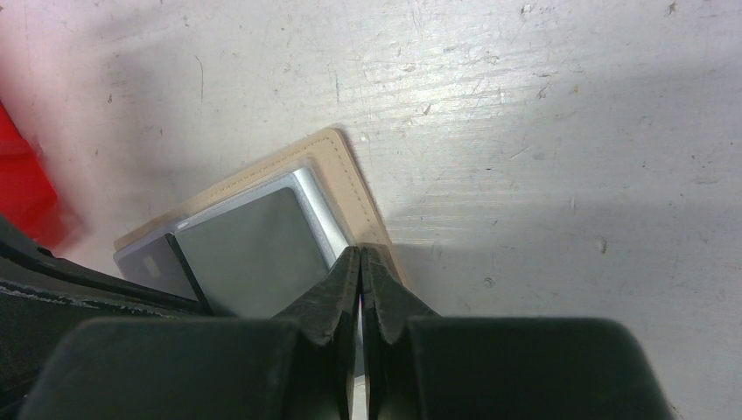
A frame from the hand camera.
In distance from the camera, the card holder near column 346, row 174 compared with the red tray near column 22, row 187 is closer.
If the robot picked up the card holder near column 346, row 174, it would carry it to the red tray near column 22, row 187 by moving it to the left in the frame.
